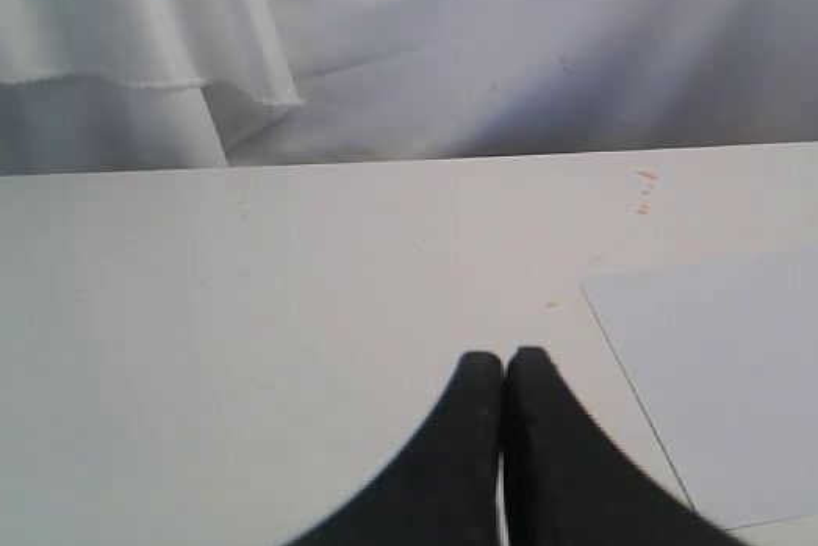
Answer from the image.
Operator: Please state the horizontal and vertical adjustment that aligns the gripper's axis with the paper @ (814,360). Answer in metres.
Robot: right: 0.176, down: 0.150
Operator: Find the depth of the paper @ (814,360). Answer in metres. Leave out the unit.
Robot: 0.436
